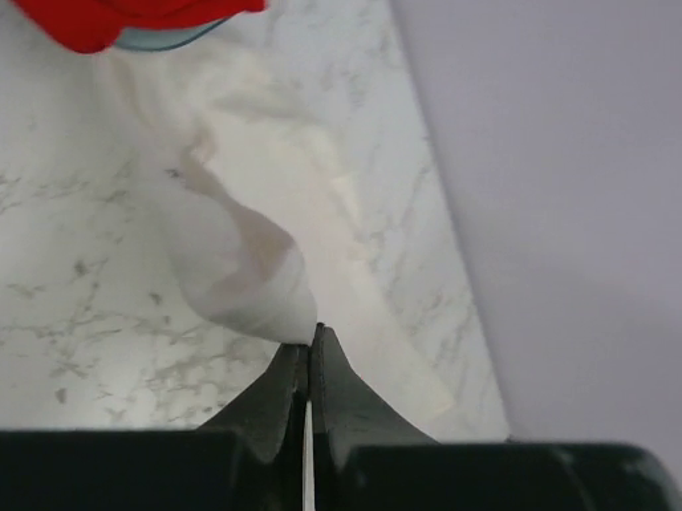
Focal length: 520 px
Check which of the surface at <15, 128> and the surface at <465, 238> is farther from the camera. The surface at <465, 238>
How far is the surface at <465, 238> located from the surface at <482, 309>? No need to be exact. ~15 cm
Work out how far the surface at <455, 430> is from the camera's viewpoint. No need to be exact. ~82 cm
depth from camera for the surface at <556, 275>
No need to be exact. ~70 cm
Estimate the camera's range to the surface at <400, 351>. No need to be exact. ~66 cm
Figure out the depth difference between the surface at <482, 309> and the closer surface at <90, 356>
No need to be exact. ~48 cm
